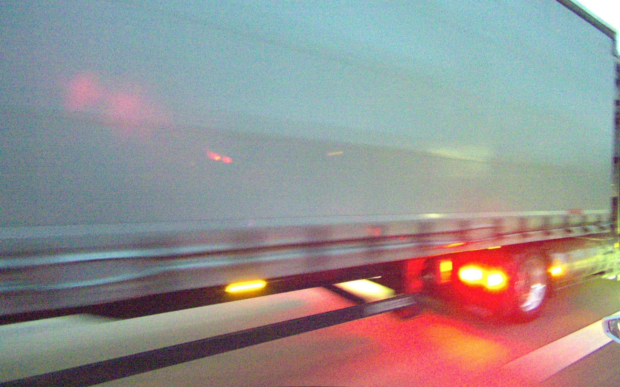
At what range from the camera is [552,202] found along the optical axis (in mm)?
3985

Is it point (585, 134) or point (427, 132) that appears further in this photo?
point (585, 134)

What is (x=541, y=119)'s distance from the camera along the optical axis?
3.85 meters

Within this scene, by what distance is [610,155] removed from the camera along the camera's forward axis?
16.8 ft

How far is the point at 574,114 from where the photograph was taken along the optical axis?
4.86 meters

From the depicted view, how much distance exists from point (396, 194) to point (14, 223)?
2367 mm

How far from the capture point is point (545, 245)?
4546 millimetres

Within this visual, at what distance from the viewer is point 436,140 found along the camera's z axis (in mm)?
2881

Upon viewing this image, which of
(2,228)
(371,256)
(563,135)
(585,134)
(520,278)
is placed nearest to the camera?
(2,228)

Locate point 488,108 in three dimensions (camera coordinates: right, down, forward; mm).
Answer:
(1809, -866, 3265)

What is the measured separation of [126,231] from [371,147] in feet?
5.68

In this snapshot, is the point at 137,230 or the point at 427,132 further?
the point at 427,132

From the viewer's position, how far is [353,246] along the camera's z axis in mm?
2385

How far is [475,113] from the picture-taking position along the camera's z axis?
10.4 feet

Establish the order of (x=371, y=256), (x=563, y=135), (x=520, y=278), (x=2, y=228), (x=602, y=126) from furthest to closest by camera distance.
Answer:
(x=602, y=126) > (x=563, y=135) > (x=520, y=278) > (x=371, y=256) > (x=2, y=228)

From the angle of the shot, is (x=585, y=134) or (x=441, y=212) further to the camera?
(x=585, y=134)

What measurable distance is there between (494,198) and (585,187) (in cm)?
237

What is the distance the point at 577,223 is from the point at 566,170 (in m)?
1.55

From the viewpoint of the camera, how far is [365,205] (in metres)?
2.46

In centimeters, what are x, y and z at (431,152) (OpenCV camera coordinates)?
(106, -37, 284)

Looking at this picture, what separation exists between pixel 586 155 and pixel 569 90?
1086mm

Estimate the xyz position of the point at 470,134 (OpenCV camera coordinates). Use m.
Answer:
(1.55, -0.58, 3.10)

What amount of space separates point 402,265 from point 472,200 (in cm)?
97
